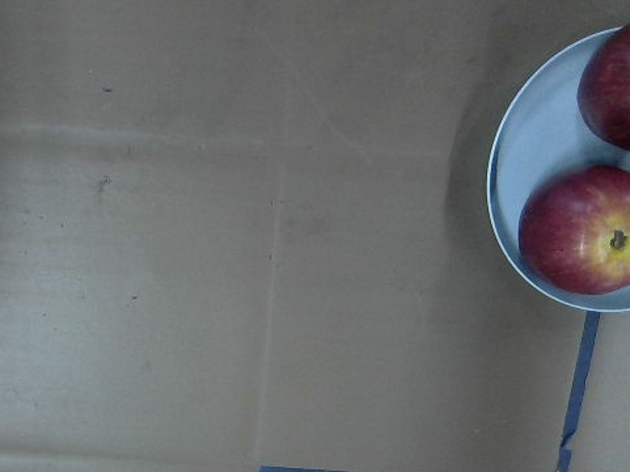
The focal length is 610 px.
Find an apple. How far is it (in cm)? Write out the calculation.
Location: (584, 220)
Edge pixels: (582, 169), (582, 293)
Apparent size = 293 - 169 = 124 px
Real size ≈ 7.4 cm
Depth = focal length * real size / apparent size = 610 * 7.4 / 124 = 36.4 cm
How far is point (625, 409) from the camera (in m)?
0.450
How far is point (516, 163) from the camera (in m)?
0.406
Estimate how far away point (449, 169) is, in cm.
41.4
